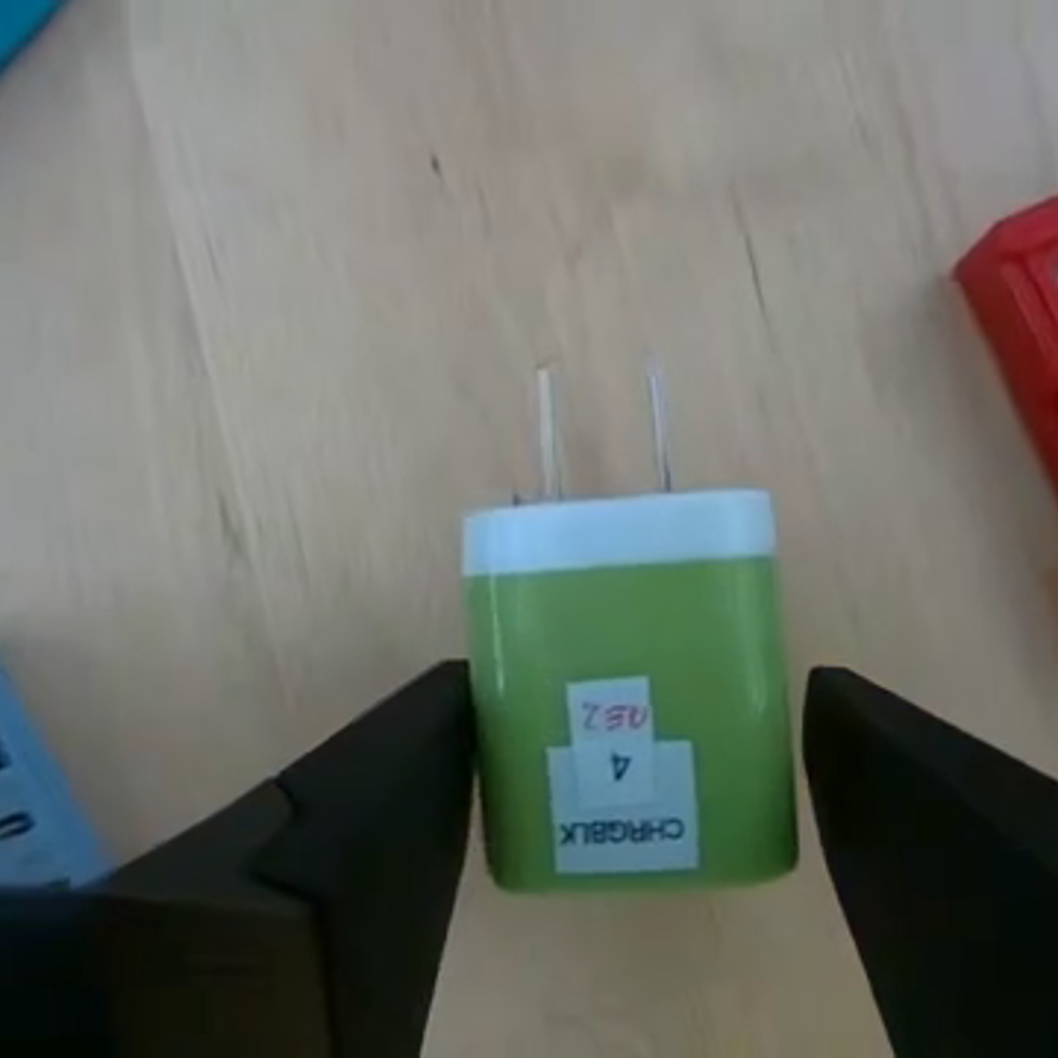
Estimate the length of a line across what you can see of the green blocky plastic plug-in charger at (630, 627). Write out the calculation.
Real span ≈ 3.0 cm
Opposite edges: (471, 639), (776, 618)
Span in pixels = √((776 − 471)² + (639 − 618)²) = 306 px
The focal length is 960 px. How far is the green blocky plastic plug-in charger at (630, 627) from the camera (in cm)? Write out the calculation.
Depth = focal length × real span / span in pixels = 960 × 3.0 / 306 = 9.4 cm
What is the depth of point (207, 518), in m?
0.127
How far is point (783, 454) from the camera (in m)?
0.123
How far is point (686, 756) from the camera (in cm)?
9.0
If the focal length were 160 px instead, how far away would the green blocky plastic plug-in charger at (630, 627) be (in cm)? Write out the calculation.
Depth = focal length × real span / span in pixels = 160 × 3.0 / 306 = 1.6 cm
